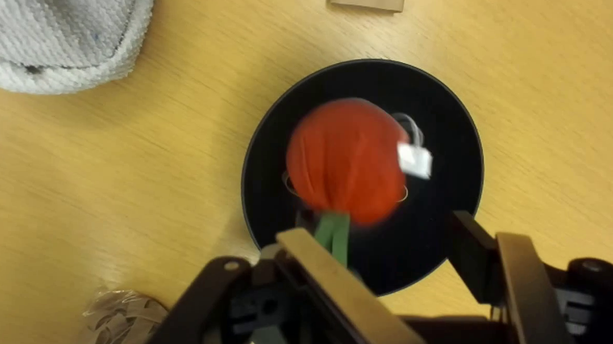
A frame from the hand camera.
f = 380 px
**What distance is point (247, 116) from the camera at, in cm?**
30.3 centimetres.

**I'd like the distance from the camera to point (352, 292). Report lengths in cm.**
9.4 centimetres.

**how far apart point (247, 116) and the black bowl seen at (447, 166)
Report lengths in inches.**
6.3 inches.

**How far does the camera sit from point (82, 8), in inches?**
8.8 inches.

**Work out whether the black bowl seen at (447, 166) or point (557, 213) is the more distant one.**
Point (557, 213).

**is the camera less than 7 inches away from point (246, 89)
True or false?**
False.

